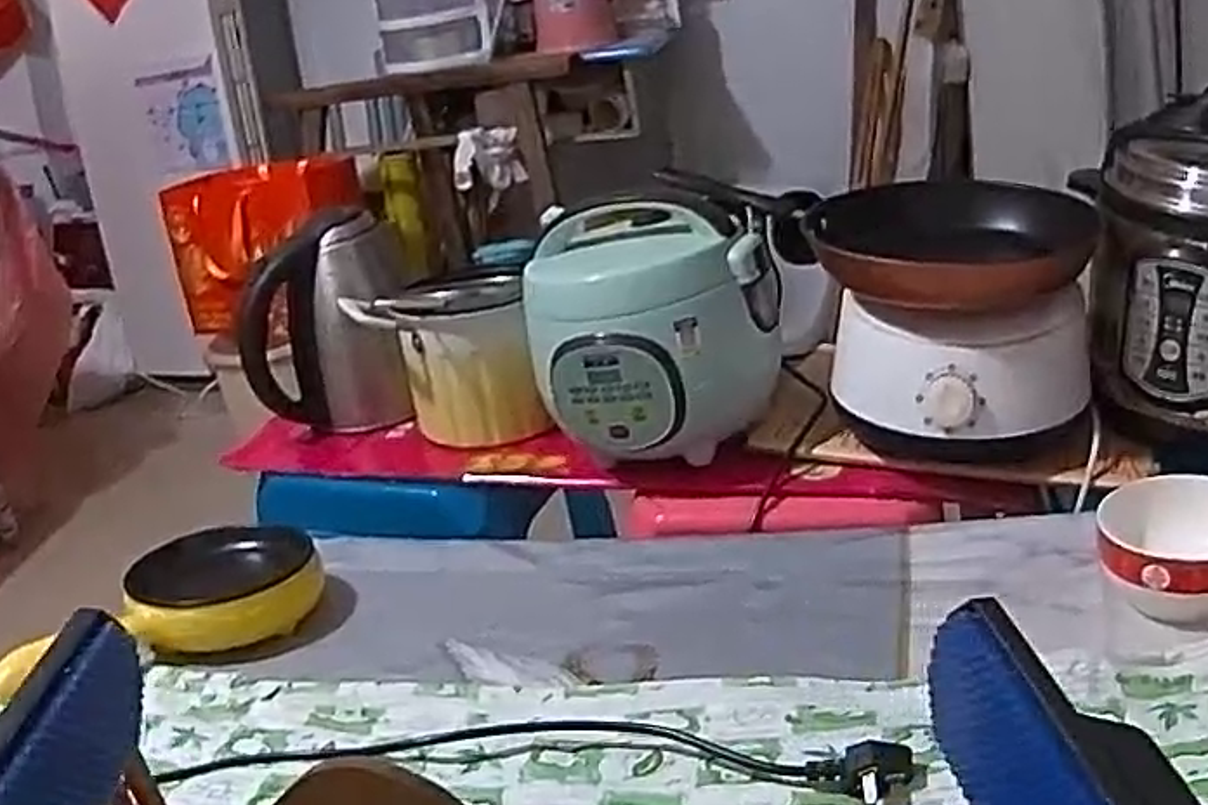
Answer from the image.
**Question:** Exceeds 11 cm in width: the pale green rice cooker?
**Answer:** Yes

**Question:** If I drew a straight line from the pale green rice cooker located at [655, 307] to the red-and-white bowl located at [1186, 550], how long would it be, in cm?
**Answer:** 45.0 cm

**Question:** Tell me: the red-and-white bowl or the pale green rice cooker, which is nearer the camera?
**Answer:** The red-and-white bowl

